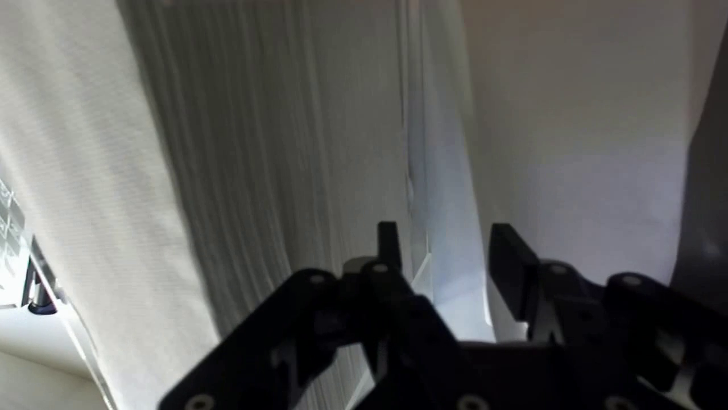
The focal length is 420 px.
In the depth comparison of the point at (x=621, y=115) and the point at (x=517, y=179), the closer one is the point at (x=621, y=115).
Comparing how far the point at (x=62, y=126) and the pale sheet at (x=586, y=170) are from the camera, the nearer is the point at (x=62, y=126).
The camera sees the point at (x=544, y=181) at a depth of 238 mm.
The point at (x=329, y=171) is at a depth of 171 mm.
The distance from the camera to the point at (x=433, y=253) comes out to 292 mm.
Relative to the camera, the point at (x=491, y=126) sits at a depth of 236 mm.
